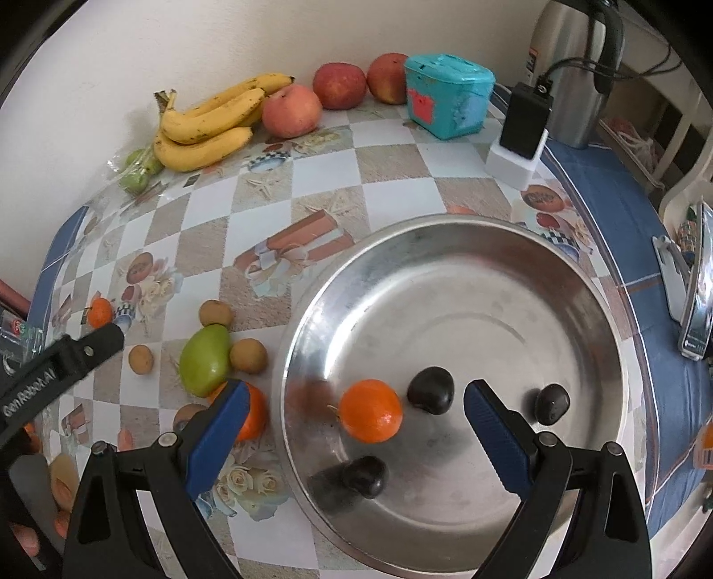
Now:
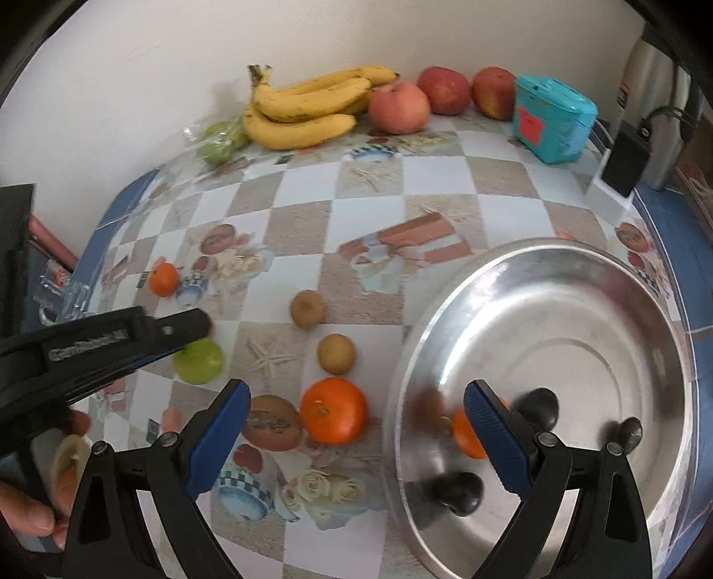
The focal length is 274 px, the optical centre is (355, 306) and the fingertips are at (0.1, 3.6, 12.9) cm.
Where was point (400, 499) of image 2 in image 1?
[299, 486]
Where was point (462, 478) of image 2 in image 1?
[364, 461]
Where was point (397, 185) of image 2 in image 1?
[286, 189]
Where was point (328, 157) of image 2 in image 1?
[228, 172]
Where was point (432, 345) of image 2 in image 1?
[309, 339]
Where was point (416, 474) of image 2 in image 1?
[317, 462]
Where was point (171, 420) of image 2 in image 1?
[124, 441]
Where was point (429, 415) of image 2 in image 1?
[317, 405]
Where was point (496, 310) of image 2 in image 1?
[377, 296]
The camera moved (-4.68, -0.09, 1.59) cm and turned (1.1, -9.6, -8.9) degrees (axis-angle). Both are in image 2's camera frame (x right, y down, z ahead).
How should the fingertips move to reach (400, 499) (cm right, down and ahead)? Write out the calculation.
Same point in image 1: (299, 486)
Lens distortion: too large to triangulate
Depth by eye ~ 10.9 cm
Right of the camera ~ 2.3 cm
Down from the camera ~ 9.5 cm
From the fingertips = (right, down, depth) - fingertips = (2.3, 9.5, 10.9) - (0.1, 3.6, 12.9) = (2.2, 5.9, -2.0) cm
Is that point where the fingertips would close? no
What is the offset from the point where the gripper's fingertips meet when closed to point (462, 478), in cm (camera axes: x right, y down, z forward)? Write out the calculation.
Same point in image 1: (364, 461)
Lens distortion: too large to triangulate
Depth by eye ~ 12.1 cm
Right of the camera ~ 5.9 cm
Down from the camera ~ 9.5 cm
From the fingertips = (right, down, depth) - fingertips = (5.9, 9.5, 12.1) - (0.1, 3.6, 12.9) = (5.8, 5.9, -0.8) cm
Is that point where the fingertips would close? no
